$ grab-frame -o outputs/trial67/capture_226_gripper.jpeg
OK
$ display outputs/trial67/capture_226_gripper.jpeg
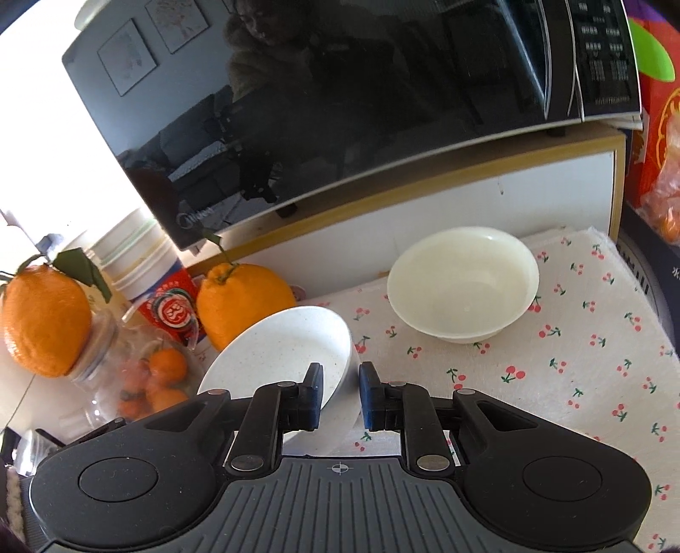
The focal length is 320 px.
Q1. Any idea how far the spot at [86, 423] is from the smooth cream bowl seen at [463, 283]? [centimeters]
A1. 38.9

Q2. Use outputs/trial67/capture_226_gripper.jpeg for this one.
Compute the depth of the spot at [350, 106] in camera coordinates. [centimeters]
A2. 18.9

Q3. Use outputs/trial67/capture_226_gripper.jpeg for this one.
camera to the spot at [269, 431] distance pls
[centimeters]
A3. 6.7

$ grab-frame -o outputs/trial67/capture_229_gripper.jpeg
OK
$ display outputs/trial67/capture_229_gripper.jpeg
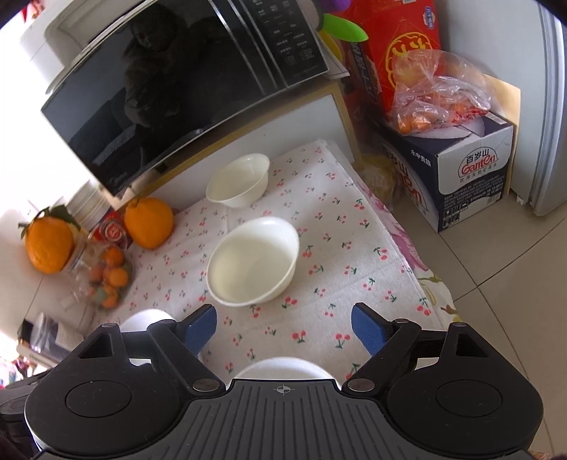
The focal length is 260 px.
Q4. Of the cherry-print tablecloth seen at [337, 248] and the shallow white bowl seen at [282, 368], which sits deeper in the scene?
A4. cherry-print tablecloth

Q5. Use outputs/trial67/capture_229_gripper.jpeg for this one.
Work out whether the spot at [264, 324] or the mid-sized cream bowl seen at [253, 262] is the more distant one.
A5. mid-sized cream bowl seen at [253, 262]

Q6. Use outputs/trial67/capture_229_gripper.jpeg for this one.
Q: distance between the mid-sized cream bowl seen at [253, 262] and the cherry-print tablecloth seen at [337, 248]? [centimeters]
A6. 10.8

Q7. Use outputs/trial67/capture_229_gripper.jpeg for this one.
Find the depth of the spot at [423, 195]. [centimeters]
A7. 56.0

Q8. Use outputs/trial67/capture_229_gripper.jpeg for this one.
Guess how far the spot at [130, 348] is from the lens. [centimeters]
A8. 7.3

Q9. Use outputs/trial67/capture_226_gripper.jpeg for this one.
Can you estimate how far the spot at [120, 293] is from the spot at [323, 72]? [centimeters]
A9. 27.3

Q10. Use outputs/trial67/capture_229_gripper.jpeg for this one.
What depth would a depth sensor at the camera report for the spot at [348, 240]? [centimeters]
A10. 29.4

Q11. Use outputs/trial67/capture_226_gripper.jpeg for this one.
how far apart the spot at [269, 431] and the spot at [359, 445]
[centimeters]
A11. 15.7

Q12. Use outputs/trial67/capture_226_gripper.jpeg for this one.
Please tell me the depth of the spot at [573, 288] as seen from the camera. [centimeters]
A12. 21.0

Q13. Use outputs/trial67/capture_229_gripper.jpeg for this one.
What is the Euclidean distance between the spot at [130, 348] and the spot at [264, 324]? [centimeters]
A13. 21.0

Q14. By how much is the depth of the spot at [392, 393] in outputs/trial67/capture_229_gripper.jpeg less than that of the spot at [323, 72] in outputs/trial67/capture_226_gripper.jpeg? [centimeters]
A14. 12.2

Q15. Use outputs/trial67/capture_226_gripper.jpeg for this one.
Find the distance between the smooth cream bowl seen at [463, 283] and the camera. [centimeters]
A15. 26.1

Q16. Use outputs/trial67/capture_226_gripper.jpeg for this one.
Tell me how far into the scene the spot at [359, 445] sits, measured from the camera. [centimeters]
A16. 20.3

